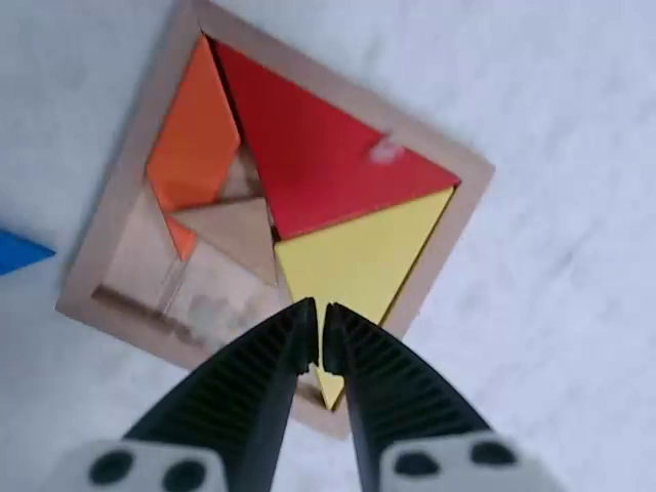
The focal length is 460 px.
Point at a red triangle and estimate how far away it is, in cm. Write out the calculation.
Position in the image: (322, 181)
Endpoints: (275, 221), (338, 110)
Apparent size = √((338 - 275)² + (221 - 110)²) = 128 px
Physical size ≈ 4.4 cm
Depth = focal length · physical size / apparent size = 460 · 4.4 / 128 = 15.8 cm
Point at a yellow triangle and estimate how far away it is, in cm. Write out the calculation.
Position in the image: (354, 263)
Endpoints: (362, 216), (390, 302)
Apparent size = √((390 - 362)² + (302 - 216)²) = 90 px
Physical size ≈ 3.4 cm
Depth = focal length · physical size / apparent size = 460 · 3.4 / 90 = 17.4 cm
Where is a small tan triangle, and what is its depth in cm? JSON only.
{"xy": [236, 228], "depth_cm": 16.2}
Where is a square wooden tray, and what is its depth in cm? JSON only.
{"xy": [87, 301], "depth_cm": 16.5}
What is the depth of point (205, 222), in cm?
16.1
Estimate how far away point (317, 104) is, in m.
0.15
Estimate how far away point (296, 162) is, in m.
0.16
